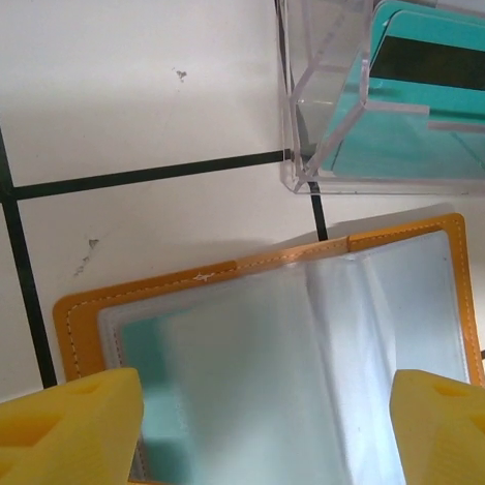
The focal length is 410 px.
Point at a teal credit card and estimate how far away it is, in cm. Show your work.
Location: (477, 70)
Opposite edges: (442, 178), (476, 17)
Span in pixels = √((476 - 442)² + (178 - 17)²) = 165 px
Real span ≈ 5.8 cm
Depth = focal length · real span / span in pixels = 410 · 5.8 / 165 = 14.4 cm
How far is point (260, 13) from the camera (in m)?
0.15
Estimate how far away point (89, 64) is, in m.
0.13
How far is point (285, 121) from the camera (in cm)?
14.9
